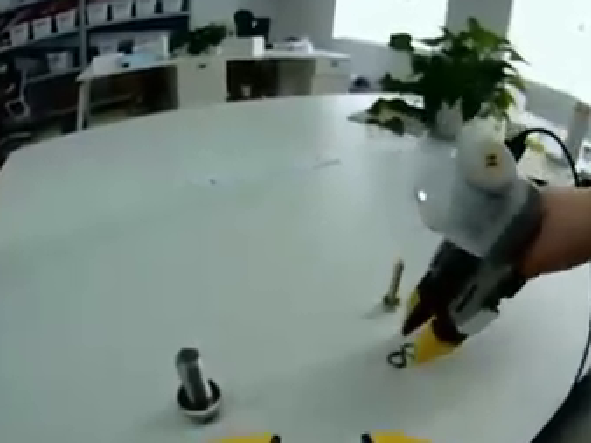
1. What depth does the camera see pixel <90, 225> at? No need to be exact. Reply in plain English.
About 0.50 meters from the camera.
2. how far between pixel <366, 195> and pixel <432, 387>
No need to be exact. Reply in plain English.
About 0.37 meters apart.
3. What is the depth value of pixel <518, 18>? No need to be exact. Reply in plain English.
Close to 2.14 meters.
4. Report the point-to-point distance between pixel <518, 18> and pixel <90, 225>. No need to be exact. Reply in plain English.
About 3.02 meters, straight-line.
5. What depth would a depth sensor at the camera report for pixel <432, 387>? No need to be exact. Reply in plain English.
Maybe 0.29 meters.
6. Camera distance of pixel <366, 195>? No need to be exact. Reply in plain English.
0.61 meters from the camera.
